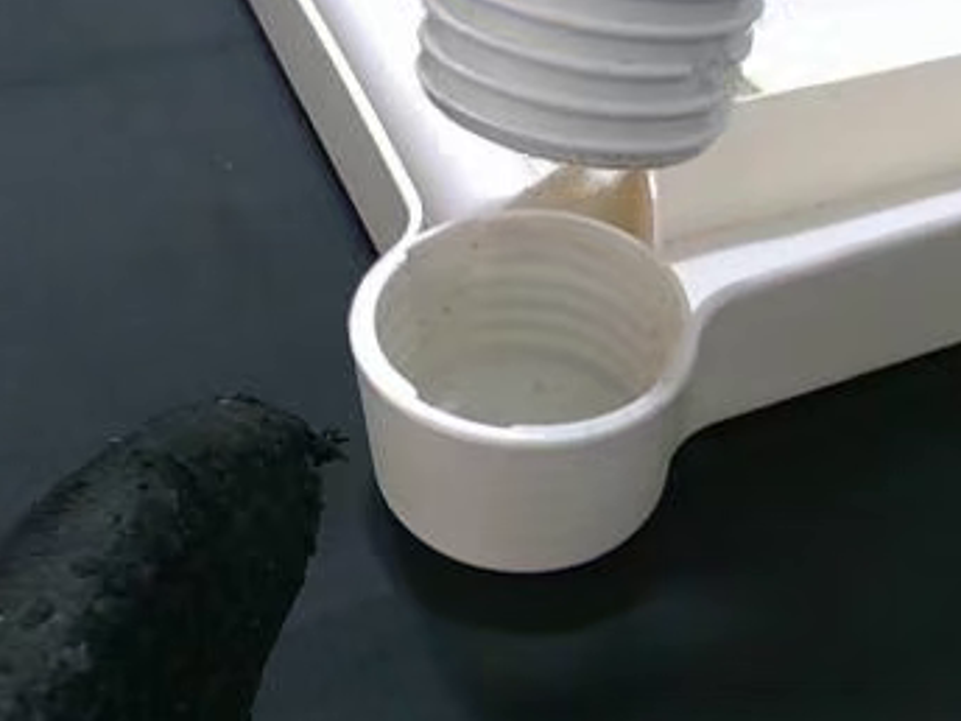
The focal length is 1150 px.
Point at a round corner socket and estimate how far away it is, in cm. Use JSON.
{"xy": [521, 339], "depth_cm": 20.4}
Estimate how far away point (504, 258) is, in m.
0.198
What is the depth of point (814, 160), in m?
0.230
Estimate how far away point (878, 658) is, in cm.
18.4
